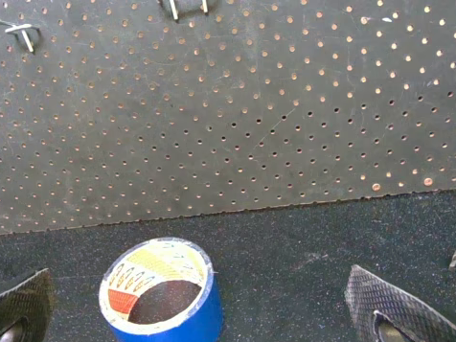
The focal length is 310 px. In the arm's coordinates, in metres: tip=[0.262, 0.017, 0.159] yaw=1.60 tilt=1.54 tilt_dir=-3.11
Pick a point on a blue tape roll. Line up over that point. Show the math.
Blue tape roll: at (162, 291)
Where the gripper would land: below the image
Gap right in the image ~ -0.066 m
Gap up in the image ~ 0.124 m
Image right, in the arm's axes = (cos(yaw), sin(yaw)) = (cos(1.60), sin(1.60)) = (-0.029, 1.000)
Image up, in the arm's axes = (-sin(yaw), cos(yaw)) = (-1.000, -0.029)
Move = gap right * image right + gap up * image up = -0.066 * (-0.029, 1.000) + 0.124 * (-1.000, -0.029) = (-0.122, -0.070) m
Target = tip + move = (0.262, 0.017) + (-0.122, -0.070) = (0.140, -0.053) m
Distance to move = sqrt((-0.122)**2 + (-0.070)**2) = 0.141 m
Lined up before the move (within 0.02 m)? 0.141 >= 0.02, so no
